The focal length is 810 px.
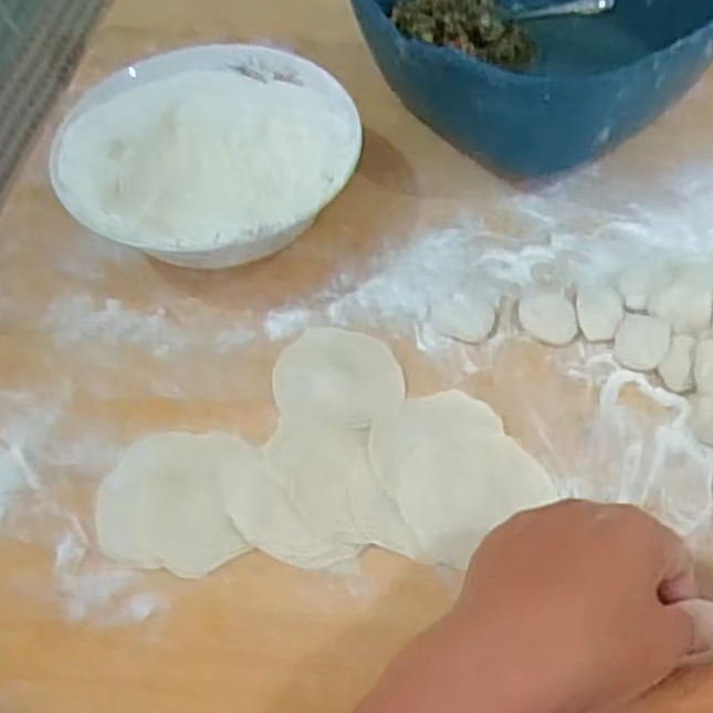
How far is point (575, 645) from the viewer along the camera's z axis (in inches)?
9.81

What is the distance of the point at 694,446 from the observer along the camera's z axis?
374 mm

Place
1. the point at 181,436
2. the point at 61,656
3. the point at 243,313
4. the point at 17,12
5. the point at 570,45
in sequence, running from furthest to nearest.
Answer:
the point at 17,12 > the point at 570,45 > the point at 243,313 > the point at 181,436 > the point at 61,656

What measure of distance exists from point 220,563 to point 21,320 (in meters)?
0.18

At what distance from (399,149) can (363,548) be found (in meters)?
0.26

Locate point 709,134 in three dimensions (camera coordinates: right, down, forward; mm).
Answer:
(218, -137, 495)

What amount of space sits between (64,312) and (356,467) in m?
0.19

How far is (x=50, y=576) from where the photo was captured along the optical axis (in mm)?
363

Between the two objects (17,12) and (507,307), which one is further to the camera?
(17,12)

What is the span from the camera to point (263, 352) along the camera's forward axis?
1.395 ft

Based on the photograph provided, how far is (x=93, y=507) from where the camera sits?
38.0 cm

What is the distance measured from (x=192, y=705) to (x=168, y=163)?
0.921ft

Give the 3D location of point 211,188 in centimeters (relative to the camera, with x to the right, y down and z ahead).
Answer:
(-7.7, -9.0, 45.4)

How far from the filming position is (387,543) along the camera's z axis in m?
0.36

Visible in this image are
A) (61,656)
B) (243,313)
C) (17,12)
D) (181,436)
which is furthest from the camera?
(17,12)

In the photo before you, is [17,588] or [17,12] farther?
[17,12]

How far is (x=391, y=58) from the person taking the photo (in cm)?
46.5

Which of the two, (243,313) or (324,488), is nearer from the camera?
(324,488)

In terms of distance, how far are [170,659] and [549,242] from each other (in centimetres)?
29.1

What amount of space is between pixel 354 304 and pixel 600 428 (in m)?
0.15

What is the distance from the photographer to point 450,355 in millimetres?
415

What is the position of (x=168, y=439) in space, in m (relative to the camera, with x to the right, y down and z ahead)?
(-0.090, 0.040, 0.397)

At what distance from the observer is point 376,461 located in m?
0.37
